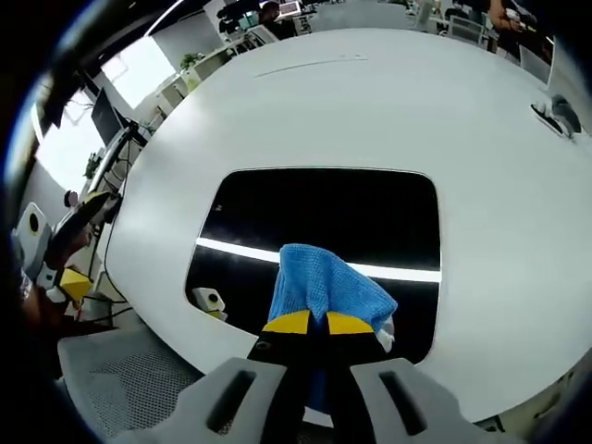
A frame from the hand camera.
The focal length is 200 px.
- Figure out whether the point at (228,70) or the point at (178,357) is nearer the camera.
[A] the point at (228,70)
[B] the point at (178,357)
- B
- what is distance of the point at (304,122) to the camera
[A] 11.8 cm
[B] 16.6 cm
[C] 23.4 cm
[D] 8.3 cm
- C
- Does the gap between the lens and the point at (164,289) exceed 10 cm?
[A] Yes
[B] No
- A
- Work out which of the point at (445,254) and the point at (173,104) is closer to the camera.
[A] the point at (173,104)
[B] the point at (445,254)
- B
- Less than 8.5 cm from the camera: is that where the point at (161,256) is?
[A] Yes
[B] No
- B
